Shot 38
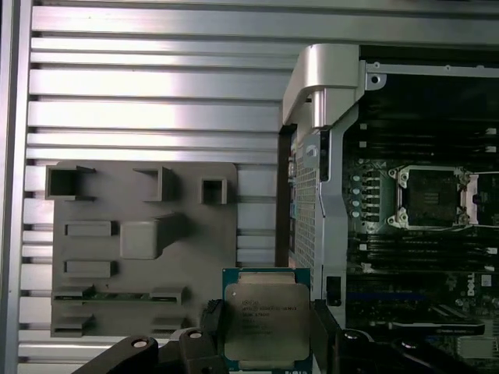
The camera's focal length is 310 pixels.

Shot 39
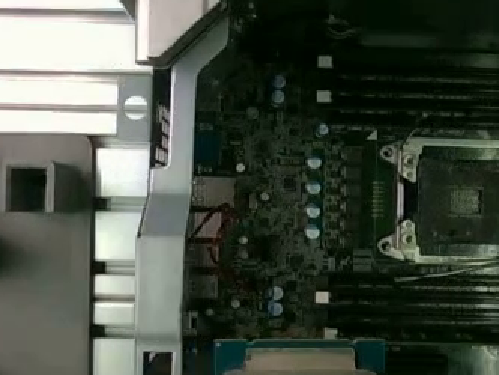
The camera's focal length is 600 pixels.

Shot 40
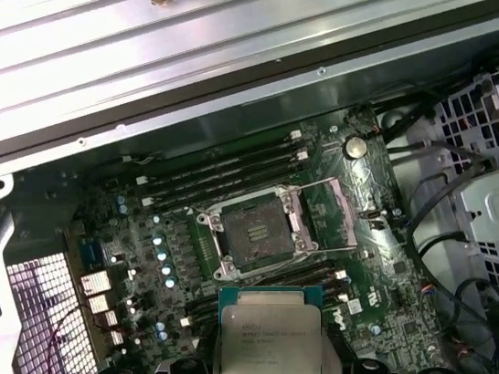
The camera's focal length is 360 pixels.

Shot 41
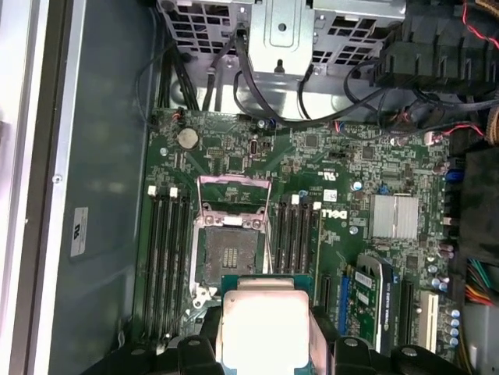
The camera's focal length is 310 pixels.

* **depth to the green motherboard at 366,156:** 312mm
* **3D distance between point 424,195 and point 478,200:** 52mm
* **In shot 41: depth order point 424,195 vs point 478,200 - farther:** point 424,195
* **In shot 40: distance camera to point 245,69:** 199mm
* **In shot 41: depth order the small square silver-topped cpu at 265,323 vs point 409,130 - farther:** point 409,130
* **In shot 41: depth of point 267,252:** 304mm
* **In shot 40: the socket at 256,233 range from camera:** 343mm
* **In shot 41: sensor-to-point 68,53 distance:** 157mm
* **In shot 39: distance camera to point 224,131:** 358mm
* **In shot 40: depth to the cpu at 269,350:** 151mm
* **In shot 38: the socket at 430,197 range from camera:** 357mm
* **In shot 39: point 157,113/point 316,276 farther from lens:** point 316,276
